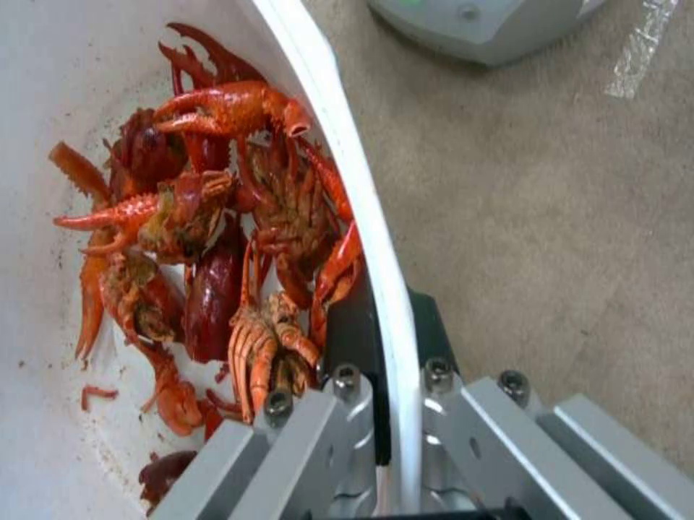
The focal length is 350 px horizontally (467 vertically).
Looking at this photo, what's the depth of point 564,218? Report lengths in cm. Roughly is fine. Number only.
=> 65
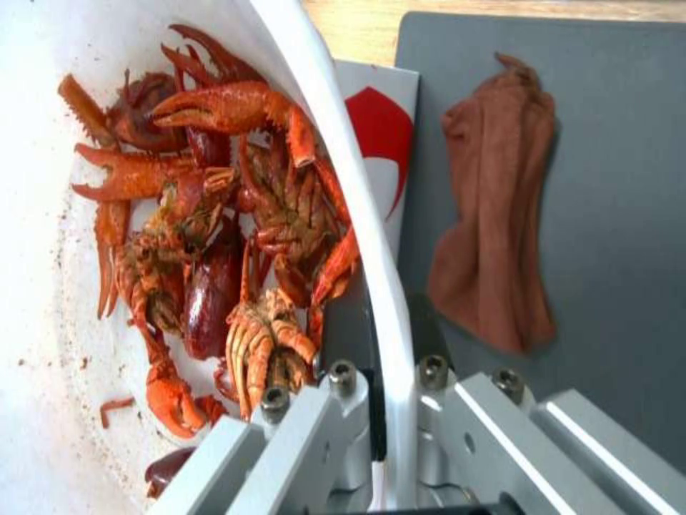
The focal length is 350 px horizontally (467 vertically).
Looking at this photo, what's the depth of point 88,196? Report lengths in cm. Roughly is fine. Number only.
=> 20
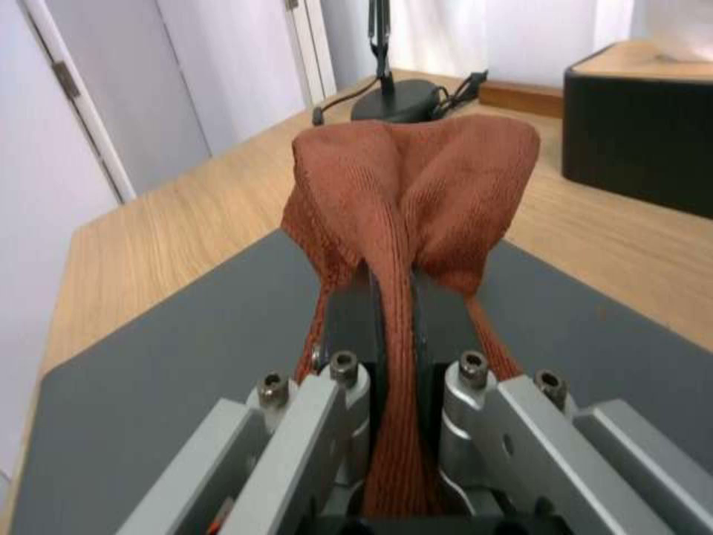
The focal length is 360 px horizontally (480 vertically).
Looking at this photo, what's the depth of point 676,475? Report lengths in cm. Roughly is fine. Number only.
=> 6
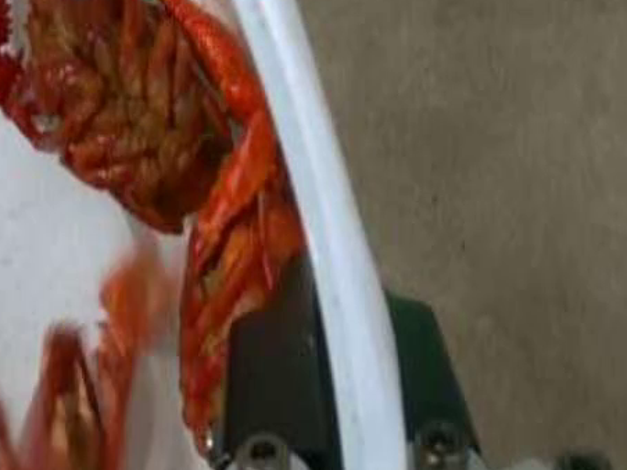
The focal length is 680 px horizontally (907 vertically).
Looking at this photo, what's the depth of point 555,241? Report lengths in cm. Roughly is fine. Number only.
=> 72
